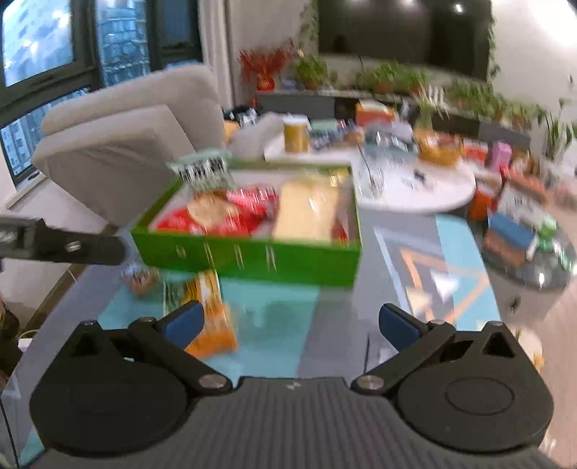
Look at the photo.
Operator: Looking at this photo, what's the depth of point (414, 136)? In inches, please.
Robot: It's about 32.3 in away.
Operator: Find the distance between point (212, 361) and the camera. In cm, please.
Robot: Roughly 22.8 cm from the viewpoint.
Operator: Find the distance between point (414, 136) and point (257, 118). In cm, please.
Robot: Just about 81.6 cm.
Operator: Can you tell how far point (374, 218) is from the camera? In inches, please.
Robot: Somewhere near 15.4 in.
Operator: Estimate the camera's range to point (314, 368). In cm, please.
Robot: Roughly 22.3 cm from the viewpoint.
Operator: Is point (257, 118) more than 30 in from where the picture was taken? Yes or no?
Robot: yes
